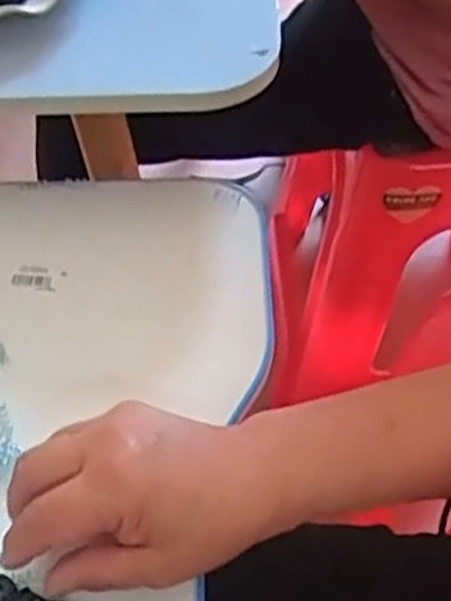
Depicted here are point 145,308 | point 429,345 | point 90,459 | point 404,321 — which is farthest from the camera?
point 404,321

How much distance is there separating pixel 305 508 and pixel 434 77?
1.651 ft

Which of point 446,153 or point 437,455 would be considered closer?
point 437,455

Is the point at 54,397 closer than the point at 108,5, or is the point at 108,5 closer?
the point at 54,397

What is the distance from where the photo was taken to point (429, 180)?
87.4 cm

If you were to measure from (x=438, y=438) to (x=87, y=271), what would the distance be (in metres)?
0.237

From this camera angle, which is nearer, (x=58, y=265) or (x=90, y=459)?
(x=90, y=459)

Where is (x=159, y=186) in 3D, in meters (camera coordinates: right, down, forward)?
(-0.044, -0.075, 0.551)

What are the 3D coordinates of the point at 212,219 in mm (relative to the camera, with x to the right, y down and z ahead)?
(-9, -51, 533)

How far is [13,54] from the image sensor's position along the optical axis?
0.544m

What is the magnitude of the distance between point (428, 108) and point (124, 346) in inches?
16.67

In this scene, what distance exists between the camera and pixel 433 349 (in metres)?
0.830

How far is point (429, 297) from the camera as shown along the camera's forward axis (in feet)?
4.503

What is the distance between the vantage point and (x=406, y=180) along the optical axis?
2.877ft

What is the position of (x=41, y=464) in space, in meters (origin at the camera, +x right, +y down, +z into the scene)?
(-0.083, 0.074, 0.364)

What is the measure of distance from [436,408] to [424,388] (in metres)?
0.012

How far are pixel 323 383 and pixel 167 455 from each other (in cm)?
75.5

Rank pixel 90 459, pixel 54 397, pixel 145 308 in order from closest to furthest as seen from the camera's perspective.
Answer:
pixel 90 459 < pixel 54 397 < pixel 145 308

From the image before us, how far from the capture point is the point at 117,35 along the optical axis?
589mm

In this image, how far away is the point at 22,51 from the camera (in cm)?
54.7

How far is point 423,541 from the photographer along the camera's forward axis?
1.704ft

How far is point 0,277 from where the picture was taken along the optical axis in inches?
19.88

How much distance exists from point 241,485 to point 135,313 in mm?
169
